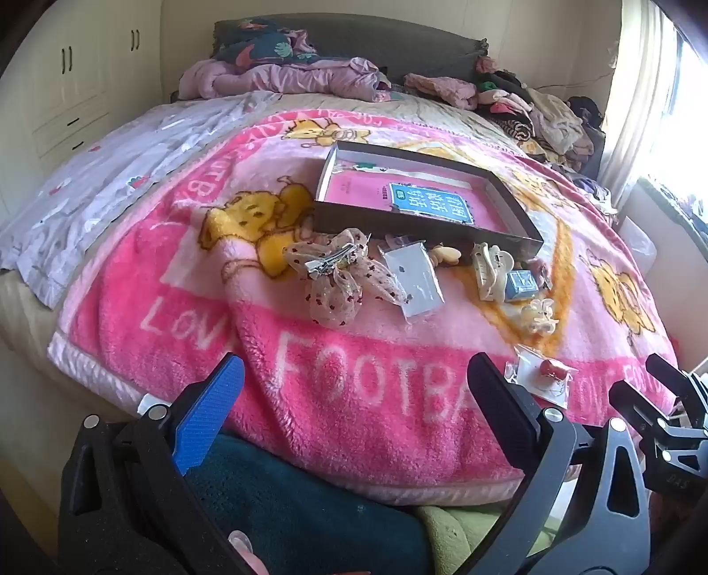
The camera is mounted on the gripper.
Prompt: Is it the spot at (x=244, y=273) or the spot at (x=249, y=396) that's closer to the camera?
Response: the spot at (x=249, y=396)

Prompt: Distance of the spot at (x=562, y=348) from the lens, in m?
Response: 0.236 m

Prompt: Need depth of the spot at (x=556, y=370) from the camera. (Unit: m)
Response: 0.198 m

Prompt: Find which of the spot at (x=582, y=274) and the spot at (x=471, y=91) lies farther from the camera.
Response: the spot at (x=471, y=91)

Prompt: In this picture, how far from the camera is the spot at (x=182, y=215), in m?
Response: 0.307 m

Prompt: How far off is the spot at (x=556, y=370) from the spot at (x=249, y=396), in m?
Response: 0.276 m

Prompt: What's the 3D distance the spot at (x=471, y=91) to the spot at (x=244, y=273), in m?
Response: 1.928 m

